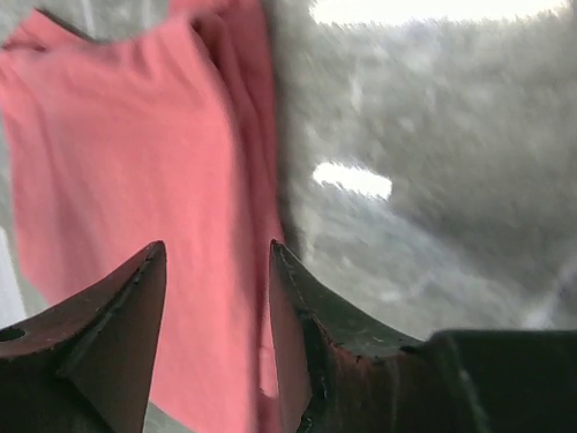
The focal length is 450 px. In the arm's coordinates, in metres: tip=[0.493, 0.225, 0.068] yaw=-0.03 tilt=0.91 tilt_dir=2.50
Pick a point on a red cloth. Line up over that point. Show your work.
Red cloth: at (142, 137)
Spot straight below the gripper: (313, 208)
Error right in the picture ≈ -0.095 m
Error up in the picture ≈ 0.012 m
Picture right, in the arm's axes = (cos(yaw), sin(yaw)) = (cos(-0.03), sin(-0.03)) = (1.000, -0.030)
Picture up, in the arm's axes = (-sin(yaw), cos(yaw)) = (0.030, 1.000)
Move = error right × picture right + error up × picture up = -0.095 × (1.000, -0.030) + 0.012 × (0.030, 1.000) = (-0.095, 0.015) m
Goal = tip + move = (0.493, 0.225) + (-0.095, 0.015) = (0.398, 0.240) m
Distance to move = √((-0.095)² + 0.015²) = 0.096 m
Already lined up (within 0.02 m)? 0.096 ≥ 0.02, so no
